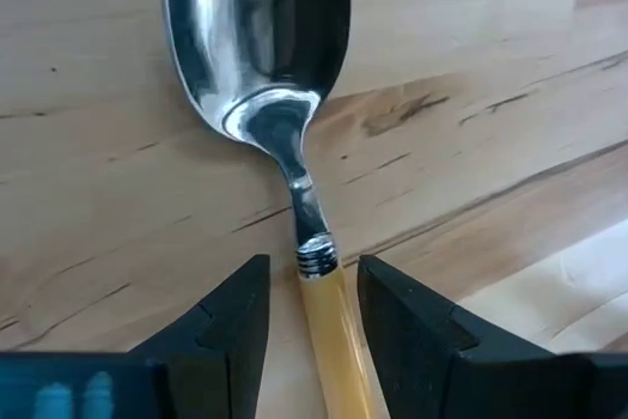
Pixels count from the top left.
Prompt: Looking at this frame, how far are the fingertips from the spoon?
Response: 6.3 centimeters

